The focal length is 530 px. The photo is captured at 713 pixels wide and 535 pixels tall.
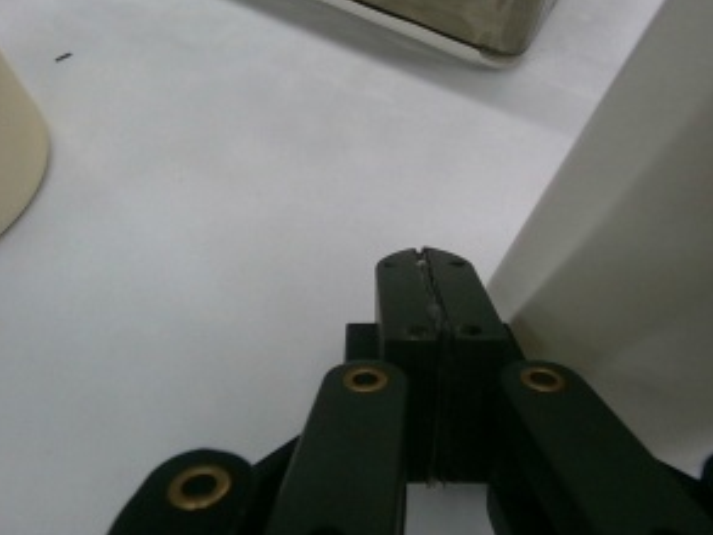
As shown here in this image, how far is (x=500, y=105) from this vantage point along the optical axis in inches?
6.93

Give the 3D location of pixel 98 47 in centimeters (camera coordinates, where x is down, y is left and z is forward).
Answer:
(-7.5, 8.8, 18.2)

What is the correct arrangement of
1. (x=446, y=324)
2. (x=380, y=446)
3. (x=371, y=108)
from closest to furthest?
(x=380, y=446), (x=446, y=324), (x=371, y=108)

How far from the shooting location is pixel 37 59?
0.178 meters

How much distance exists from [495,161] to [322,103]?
59 millimetres

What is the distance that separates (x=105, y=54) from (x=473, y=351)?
168 mm

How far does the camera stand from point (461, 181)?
161 millimetres

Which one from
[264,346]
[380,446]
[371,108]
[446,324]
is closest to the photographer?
[380,446]

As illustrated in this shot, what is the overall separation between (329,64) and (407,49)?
2.9 centimetres

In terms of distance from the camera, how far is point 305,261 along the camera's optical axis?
0.480ft

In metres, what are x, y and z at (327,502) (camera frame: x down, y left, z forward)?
(0.023, 0.003, 0.053)

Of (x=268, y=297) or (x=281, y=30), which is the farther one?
(x=281, y=30)

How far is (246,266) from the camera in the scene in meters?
0.145

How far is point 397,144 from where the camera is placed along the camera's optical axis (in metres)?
0.167

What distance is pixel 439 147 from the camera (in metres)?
0.166

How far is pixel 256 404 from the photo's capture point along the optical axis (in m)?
0.128

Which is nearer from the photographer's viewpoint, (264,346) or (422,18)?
(264,346)

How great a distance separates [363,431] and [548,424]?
2.2 centimetres

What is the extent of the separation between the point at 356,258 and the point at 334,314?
18 mm

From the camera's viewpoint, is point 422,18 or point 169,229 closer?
point 169,229

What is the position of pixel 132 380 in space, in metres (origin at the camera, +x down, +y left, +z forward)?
(0.027, 0.054, 0.129)

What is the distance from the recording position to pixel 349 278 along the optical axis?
0.144m

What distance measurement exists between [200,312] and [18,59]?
4.56 inches
